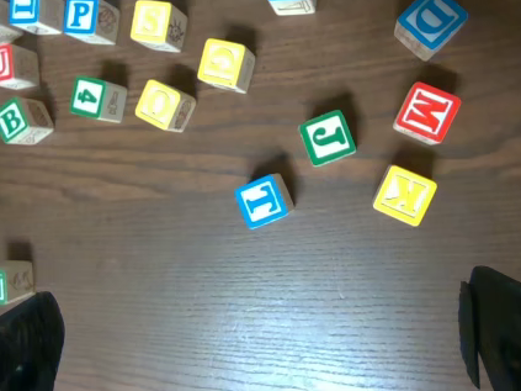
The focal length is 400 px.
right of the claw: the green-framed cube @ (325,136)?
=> yes
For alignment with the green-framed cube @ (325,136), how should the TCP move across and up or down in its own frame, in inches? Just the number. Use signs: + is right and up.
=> [+1.9, -0.8]
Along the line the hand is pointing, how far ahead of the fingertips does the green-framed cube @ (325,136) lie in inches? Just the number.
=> 7.0
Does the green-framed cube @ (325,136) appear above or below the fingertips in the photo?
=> above
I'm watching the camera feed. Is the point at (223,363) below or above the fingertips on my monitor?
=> below
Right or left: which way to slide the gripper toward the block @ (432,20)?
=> right
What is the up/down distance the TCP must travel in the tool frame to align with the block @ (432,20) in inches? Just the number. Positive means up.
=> +2.0
